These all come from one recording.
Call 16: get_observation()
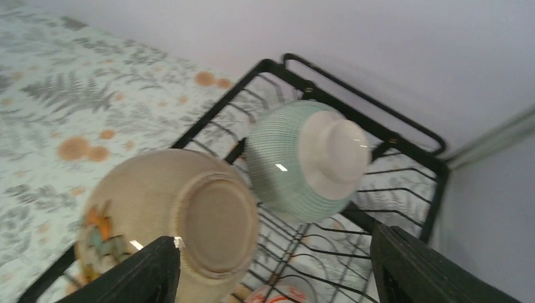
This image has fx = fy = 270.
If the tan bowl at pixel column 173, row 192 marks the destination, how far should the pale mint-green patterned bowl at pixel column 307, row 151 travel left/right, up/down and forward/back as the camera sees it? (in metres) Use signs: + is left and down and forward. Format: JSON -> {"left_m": 0.078, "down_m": 0.022, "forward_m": -0.054}
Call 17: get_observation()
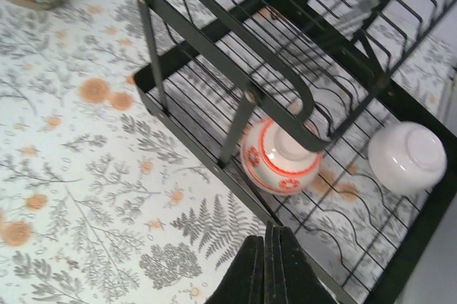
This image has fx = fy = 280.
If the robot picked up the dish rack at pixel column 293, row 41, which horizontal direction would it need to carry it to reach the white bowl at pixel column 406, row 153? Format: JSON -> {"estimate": "right"}
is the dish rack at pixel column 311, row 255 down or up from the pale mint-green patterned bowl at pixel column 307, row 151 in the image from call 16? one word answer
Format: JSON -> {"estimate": "down"}
